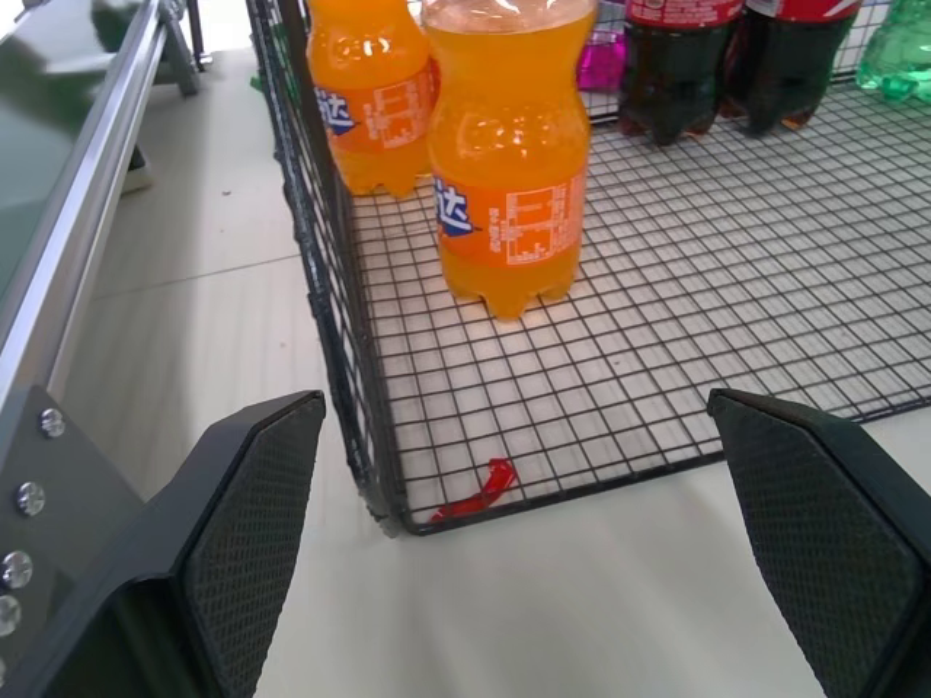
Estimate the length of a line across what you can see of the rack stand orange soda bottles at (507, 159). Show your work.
Actual span: about 5.8 cm
Opposite edges: (431, 159), (588, 159)
Span in pixels = 588 - 431 = 157 px
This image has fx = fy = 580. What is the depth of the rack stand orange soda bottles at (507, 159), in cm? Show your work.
Distance from the camera = focal length * actual span / span in pixels = 580 * 5.8 / 157 = 21.4 cm
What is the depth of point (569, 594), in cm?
16.7
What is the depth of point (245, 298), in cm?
27.7
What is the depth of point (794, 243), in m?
0.275
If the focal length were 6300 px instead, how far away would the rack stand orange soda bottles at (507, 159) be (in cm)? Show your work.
Distance from the camera = focal length * actual span / span in pixels = 6300 * 5.8 / 157 = 232.7 cm
